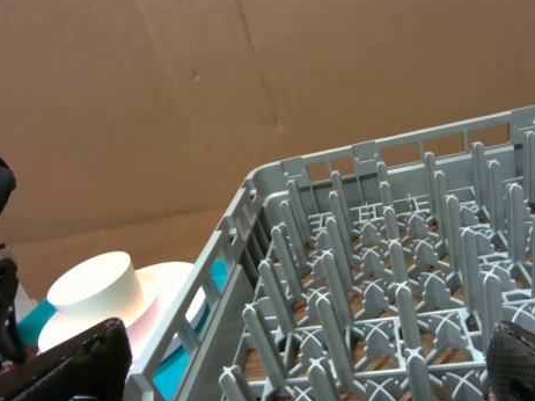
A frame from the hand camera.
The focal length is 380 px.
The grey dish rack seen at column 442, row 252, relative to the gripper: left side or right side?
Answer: right
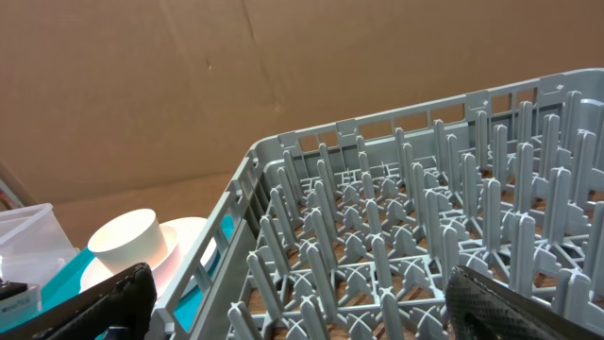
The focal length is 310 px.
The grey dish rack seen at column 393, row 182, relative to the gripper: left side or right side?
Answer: right
